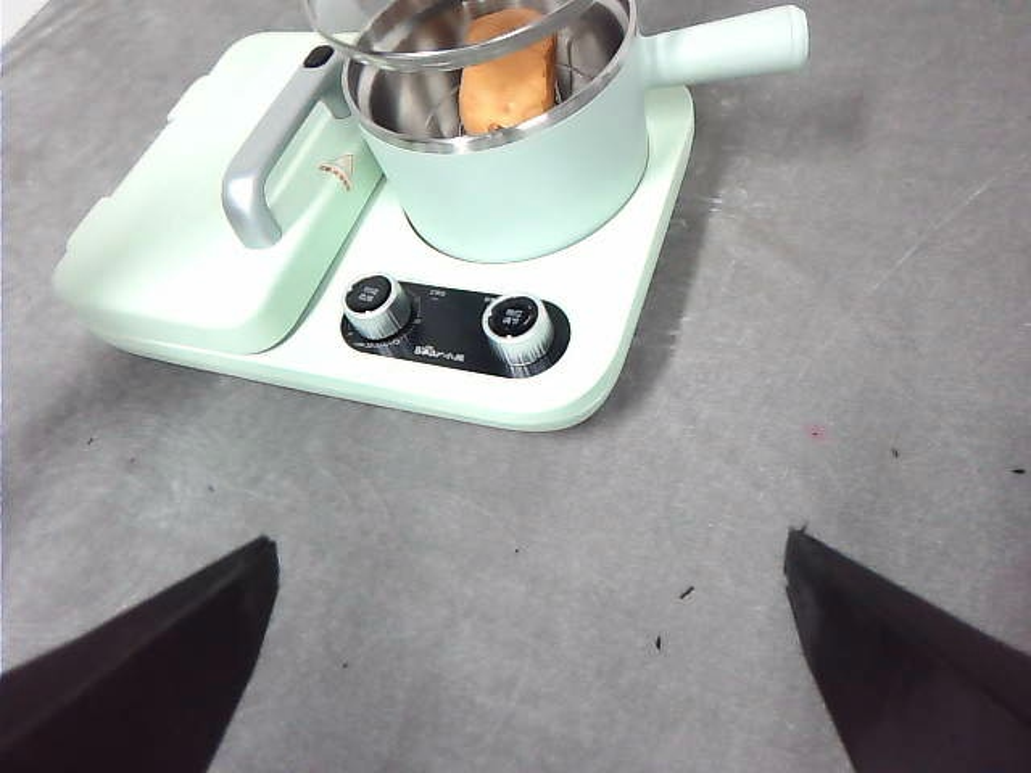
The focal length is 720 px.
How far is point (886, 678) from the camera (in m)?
0.092
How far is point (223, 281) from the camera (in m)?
0.404
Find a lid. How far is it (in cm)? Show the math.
Position in the image: (155, 266)
Endpoints: (135, 339), (327, 101)
Size in the image = √((327 - 135)² + (339 - 101)²) = 306 px
Physical size ≈ 18.3 cm
Depth = focal length · physical size / size in the image = 720 · 18.3 / 306 = 43.1 cm
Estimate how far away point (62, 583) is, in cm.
42.5
